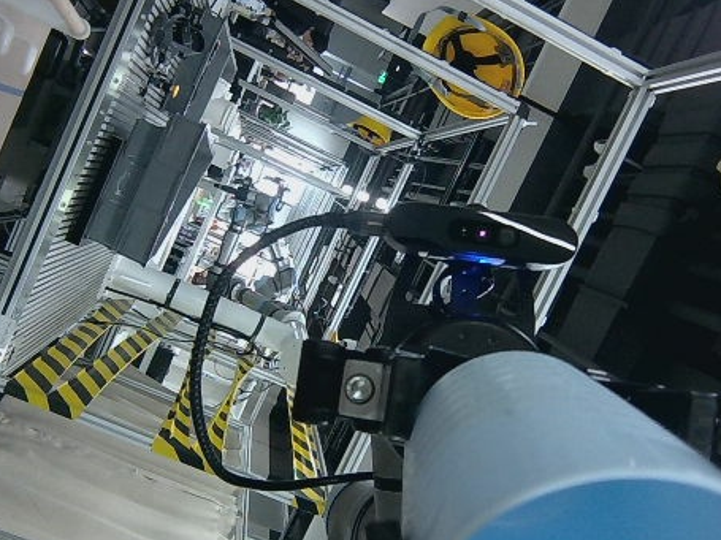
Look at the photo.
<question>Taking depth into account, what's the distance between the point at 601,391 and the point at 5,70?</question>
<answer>107.0 cm.</answer>
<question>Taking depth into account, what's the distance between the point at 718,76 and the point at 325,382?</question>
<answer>97.5 cm.</answer>
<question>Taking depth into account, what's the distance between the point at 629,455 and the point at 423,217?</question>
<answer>21.7 cm.</answer>
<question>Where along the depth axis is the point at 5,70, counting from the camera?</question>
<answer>103.9 cm.</answer>
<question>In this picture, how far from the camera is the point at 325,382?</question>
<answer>24.6 cm.</answer>
